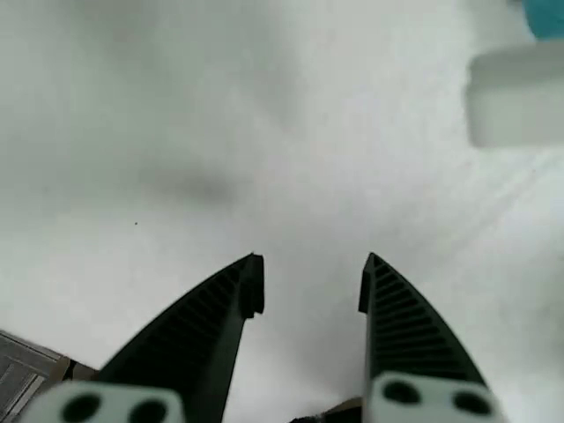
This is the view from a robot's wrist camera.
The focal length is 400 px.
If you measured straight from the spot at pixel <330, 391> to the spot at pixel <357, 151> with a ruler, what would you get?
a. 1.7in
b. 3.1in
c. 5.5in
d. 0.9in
c. 5.5in
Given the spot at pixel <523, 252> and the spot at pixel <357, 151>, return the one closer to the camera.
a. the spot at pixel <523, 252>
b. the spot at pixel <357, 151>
b. the spot at pixel <357, 151>
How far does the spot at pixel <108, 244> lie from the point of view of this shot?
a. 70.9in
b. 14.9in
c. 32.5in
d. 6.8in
d. 6.8in
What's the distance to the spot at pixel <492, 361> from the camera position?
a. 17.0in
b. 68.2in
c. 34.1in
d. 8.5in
d. 8.5in
